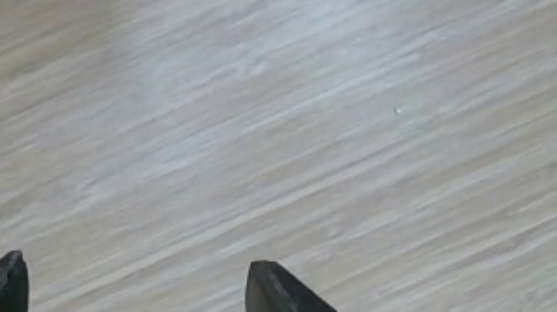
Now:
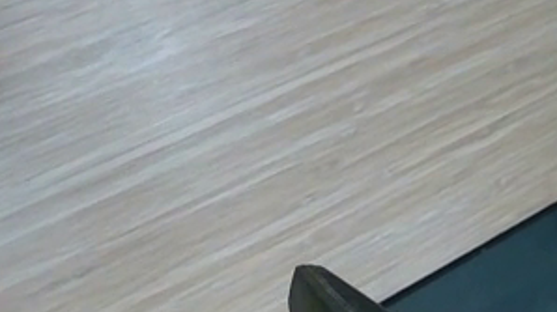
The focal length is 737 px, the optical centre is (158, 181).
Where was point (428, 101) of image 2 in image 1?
[427, 219]
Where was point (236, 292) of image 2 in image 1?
out of view
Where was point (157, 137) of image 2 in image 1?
[93, 278]
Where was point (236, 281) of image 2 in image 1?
out of view
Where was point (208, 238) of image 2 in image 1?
out of view
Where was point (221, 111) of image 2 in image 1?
[162, 249]
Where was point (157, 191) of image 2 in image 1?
out of view
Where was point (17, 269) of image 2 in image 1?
out of view
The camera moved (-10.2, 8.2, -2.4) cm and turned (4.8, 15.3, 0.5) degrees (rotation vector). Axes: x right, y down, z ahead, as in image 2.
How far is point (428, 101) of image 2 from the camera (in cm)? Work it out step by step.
Same point in image 1: (427, 219)
Lens distortion: small
With the camera's turn undone = (427, 219) rotated by (-4.8, -15.3, -0.5) degrees = (221, 276)
Disparity in x = 221 − 428 = -207 px
Pixels from centre = 221 − 158 = 63 px
Depth = (focal length × move right − pixels from centre × move ahead) / disparity = (737 × (-10.2) − 63 × (-2.4)) / (-207) = (-7517.4 − (-151.2)) / (-207) = -7366.2 / (-207) = 35.6 cm
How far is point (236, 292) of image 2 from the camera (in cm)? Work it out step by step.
Same point in image 1: out of view, so can't triangulate
Depth by eye ≈ 33.8 cm
